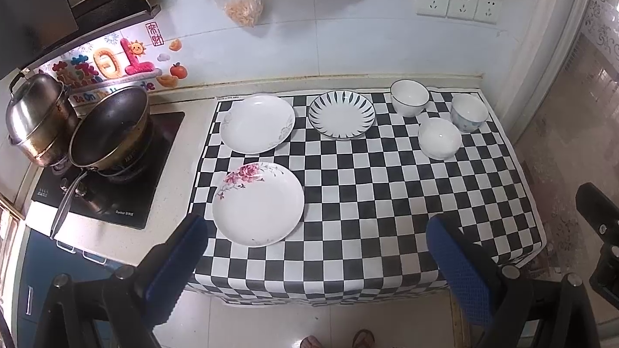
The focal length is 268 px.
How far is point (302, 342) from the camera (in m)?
0.973
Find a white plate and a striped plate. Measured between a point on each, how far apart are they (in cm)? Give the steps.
White plate: at (258, 124), depth ≈ 75.2 cm
Striped plate: at (342, 115), depth ≈ 74.8 cm
Gap across the image ≈ 23.8 cm
Depth gap = 75.2 − 74.8 = 0.4 cm
Total distance = √(gap across the image² + depth gap²) = √(23.8² + 0.4²) = 23.8 cm
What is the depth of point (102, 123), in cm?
74.9
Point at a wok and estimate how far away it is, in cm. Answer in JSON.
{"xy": [110, 129], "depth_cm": 76.4}
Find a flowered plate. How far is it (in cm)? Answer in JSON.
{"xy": [258, 204], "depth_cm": 59.1}
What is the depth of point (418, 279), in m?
0.470
